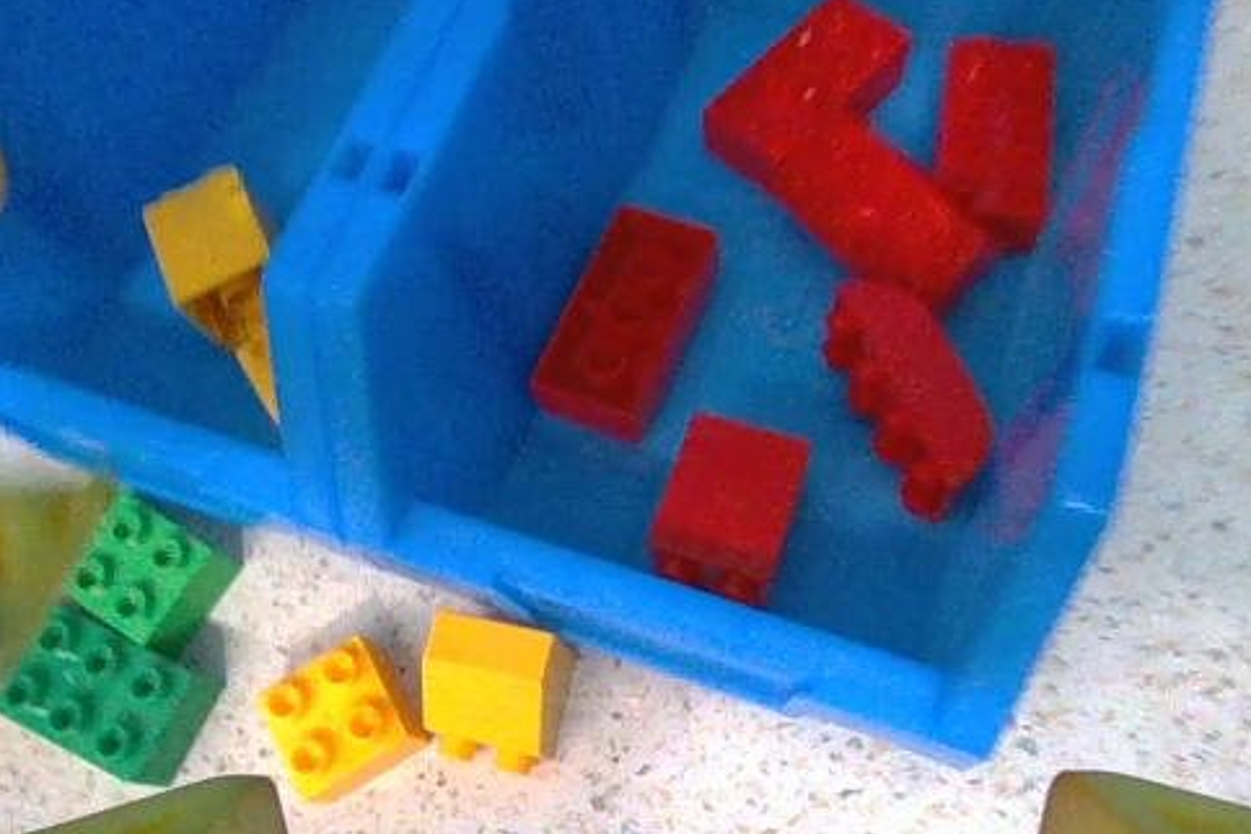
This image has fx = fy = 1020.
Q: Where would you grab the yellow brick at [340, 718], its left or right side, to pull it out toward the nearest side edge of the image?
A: left
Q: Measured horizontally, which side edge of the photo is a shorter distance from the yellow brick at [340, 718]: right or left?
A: left
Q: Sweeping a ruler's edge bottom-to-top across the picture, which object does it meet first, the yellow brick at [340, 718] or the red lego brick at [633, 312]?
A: the yellow brick
